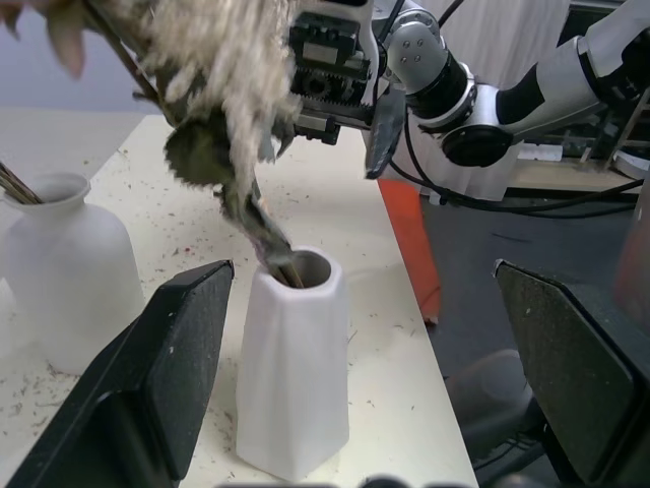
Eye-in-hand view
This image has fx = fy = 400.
depth to the bottle-shaped white vase at (67, 268) (cm): 23.2
Distance (point (400, 33), the bottle-shaped white vase at (67, 268)) (cm): 28.9
point (381, 161) z-depth (cm): 17.8
